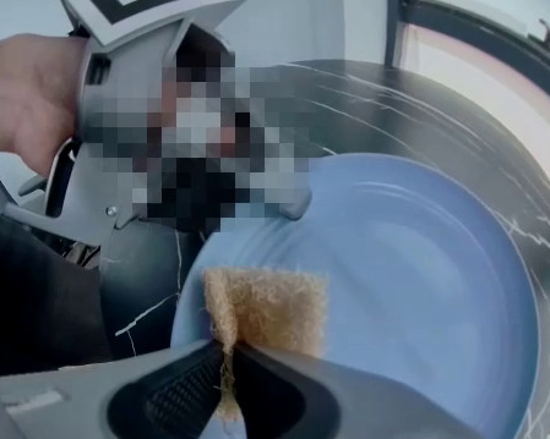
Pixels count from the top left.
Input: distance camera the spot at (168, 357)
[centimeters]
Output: 6.0 cm
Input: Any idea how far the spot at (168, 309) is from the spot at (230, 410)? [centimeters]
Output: 8.8 cm
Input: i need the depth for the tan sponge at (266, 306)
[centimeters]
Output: 10.1 cm
